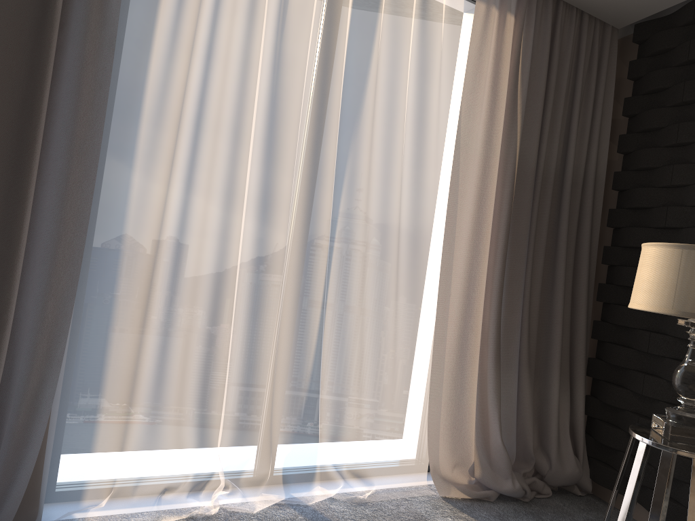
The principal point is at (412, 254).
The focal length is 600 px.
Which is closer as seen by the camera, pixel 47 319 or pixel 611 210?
pixel 47 319

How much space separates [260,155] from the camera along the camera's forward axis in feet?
7.73

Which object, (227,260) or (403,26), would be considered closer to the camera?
(227,260)

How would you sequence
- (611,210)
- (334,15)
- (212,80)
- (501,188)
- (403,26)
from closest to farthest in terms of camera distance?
(212,80) < (334,15) < (403,26) < (501,188) < (611,210)

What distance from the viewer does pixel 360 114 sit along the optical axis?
2.52 m

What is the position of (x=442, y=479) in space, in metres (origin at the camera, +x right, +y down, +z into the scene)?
(0.14, 1.05, 2.78)

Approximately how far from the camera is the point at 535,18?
300cm

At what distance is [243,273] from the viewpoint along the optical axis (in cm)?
236

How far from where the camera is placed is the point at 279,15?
2345 millimetres

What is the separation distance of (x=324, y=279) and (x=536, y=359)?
1277 mm

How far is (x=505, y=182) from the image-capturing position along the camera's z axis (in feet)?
9.40

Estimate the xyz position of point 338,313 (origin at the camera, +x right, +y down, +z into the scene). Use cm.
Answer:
(-32, 25, 256)

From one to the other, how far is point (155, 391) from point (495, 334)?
147 centimetres

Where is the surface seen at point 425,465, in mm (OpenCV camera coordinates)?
(60, 1010, 2864)

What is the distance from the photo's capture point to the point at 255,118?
2.26 metres

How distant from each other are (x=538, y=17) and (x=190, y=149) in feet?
6.02

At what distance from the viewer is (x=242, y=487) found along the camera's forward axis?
2.32m

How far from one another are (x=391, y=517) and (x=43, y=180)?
5.94 feet

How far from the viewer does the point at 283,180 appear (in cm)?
231

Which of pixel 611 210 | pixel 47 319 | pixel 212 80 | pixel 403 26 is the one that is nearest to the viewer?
pixel 47 319

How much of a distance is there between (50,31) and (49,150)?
14.2 inches

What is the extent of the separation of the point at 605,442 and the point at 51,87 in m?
2.78
